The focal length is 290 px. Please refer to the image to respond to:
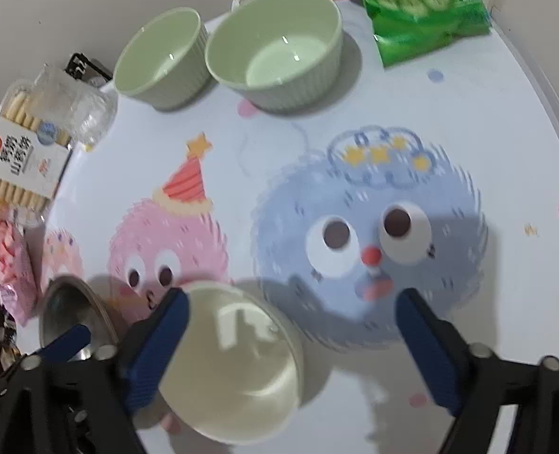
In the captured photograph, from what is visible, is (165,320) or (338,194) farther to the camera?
(338,194)

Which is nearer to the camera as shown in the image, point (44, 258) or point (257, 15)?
point (257, 15)

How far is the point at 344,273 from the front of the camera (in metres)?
0.203

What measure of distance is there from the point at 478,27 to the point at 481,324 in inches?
10.03

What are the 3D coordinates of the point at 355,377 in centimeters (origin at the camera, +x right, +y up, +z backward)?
(5.4, -11.1, -18.8)

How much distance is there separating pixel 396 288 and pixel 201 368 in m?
0.166

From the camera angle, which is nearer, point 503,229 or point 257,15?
point 503,229

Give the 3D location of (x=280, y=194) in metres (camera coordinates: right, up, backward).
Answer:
(0.000, 0.025, -0.228)

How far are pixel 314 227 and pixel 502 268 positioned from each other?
0.485 ft

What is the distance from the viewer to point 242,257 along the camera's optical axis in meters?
0.231

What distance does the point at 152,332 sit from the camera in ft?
0.273

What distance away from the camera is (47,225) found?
35.3cm

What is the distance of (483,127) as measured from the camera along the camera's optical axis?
17.9 cm

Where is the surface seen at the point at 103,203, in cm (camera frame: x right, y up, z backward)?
(-21.1, 2.6, -30.3)

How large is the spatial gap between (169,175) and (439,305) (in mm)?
264

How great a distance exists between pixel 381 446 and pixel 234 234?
0.214m

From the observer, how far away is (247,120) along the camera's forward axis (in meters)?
0.250

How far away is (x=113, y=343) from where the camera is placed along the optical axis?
20.1cm

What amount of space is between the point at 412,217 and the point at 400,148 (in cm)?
5.4

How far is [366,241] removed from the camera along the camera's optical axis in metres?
0.200

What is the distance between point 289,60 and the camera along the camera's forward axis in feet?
0.806

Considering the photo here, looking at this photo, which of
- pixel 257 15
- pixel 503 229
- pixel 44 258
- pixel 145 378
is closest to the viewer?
pixel 145 378

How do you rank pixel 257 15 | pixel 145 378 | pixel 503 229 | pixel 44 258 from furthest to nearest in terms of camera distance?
pixel 44 258
pixel 257 15
pixel 503 229
pixel 145 378
